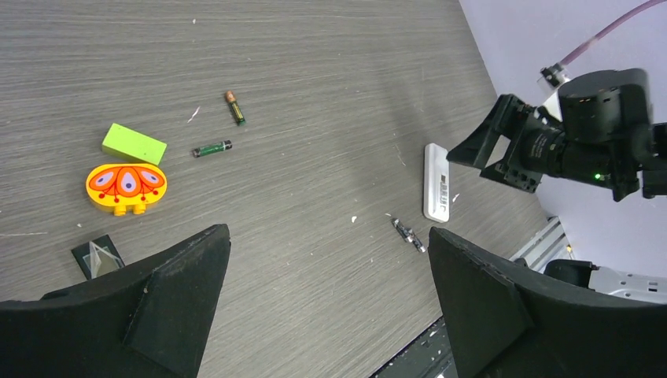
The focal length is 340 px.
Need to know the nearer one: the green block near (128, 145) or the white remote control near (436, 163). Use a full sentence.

Of the two, the green block near (128, 145) and the white remote control near (436, 163), the one nearest the camera is the green block.

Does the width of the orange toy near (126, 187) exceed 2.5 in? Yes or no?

No

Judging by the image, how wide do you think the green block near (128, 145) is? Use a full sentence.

Edge to edge, the green block near (128, 145) spans 1.1 in.

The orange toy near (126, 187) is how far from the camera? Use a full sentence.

The orange toy near (126, 187) lies at roughly 12.0 in from the camera.

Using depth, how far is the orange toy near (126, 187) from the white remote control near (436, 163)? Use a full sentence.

Between the orange toy near (126, 187) and the white remote control near (436, 163), the distance is 18.0 in.

